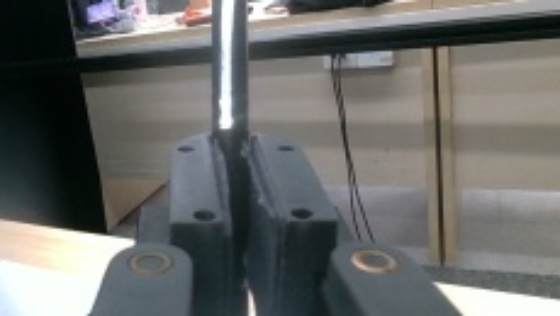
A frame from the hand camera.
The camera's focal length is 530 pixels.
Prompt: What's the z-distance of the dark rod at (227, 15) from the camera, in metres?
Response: about 0.109 m

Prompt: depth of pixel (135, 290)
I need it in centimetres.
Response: about 6.3 cm

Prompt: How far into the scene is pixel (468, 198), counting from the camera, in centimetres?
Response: about 165.9 cm

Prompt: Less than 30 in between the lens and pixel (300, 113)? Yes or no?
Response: no

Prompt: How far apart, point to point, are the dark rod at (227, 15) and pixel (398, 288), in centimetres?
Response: about 6.6 cm

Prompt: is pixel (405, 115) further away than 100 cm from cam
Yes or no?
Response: yes

